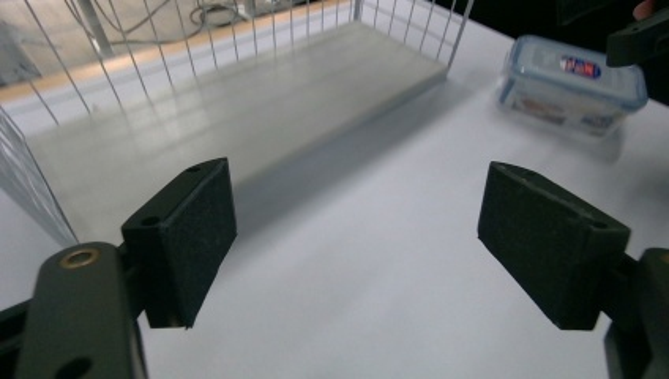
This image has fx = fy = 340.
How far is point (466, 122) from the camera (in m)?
0.36
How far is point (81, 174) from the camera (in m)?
0.25
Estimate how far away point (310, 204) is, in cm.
26.9
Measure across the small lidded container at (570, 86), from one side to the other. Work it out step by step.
Physical size ≈ 9.6 cm
Edge pixels: (560, 131), (587, 48)
Size in pixels = √((587 - 560)² + (131 - 48)²) = 87 px
